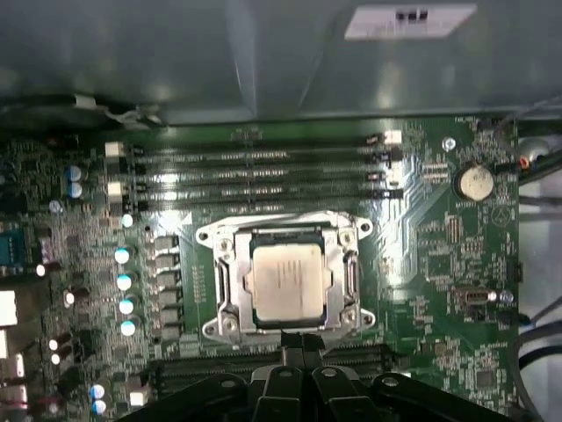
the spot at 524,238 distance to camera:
23.1 cm.
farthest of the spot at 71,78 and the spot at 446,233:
The spot at 446,233.
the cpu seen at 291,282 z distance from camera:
20.1 cm.
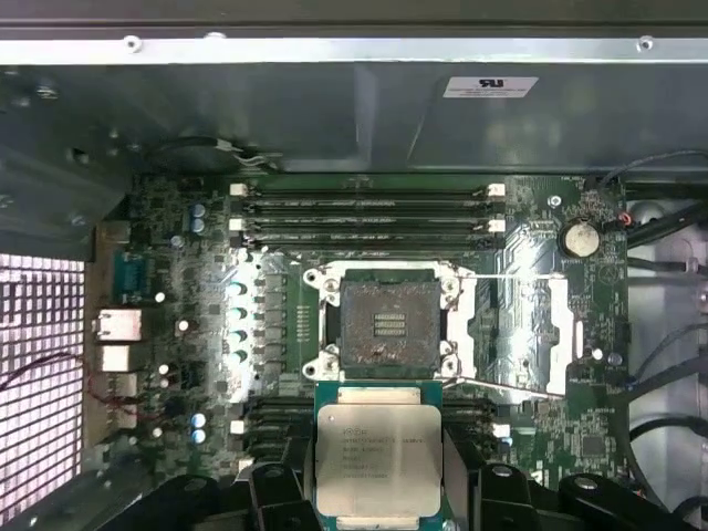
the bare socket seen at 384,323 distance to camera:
26.1 cm.
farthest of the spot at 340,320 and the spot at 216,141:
The spot at 340,320.
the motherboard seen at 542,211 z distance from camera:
26.5 cm.
